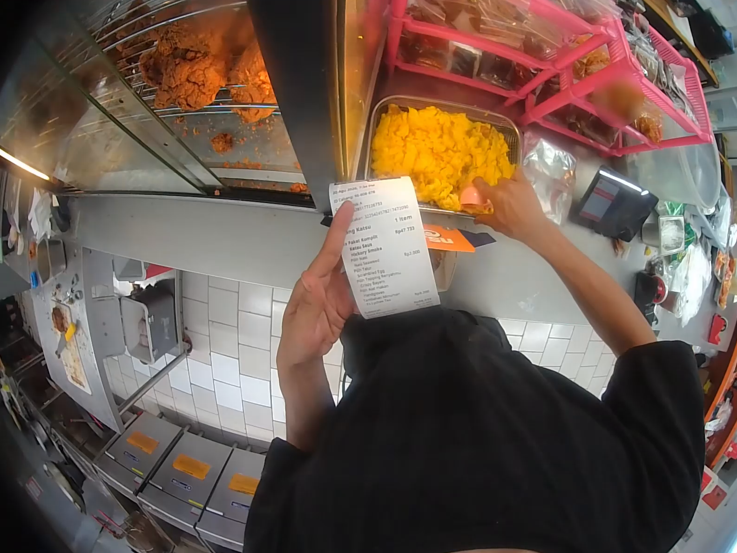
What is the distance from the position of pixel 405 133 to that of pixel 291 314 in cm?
39.2

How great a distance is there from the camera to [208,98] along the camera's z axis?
0.722 ft

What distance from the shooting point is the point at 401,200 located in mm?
251

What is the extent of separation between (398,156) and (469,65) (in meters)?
0.277

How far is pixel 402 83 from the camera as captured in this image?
529 millimetres

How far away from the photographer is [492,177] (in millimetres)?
487

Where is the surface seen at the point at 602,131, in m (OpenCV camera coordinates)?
(0.539, -0.344, 0.439)

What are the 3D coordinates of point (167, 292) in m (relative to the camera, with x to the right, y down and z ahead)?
(-1.135, 0.092, 1.313)

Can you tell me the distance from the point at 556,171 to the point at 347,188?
1.711 ft

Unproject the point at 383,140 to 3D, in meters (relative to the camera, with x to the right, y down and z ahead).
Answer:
(0.022, -0.239, 0.466)

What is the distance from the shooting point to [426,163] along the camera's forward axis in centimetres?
47.5

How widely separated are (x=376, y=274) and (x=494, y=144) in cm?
40.3

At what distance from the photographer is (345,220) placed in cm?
25.0

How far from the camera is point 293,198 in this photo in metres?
0.432

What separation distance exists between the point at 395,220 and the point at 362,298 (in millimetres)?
82

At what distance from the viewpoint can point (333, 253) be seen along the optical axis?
24.1 centimetres

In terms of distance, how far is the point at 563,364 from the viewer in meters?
1.466
